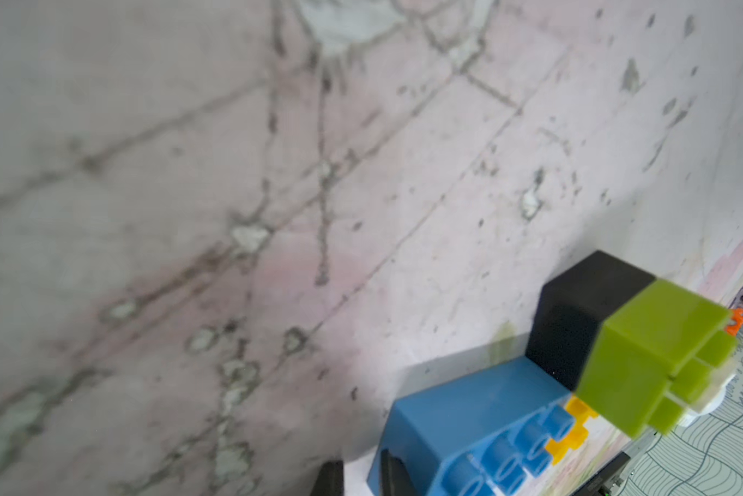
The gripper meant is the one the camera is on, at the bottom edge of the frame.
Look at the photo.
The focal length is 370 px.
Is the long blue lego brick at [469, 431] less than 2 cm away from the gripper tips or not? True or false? false
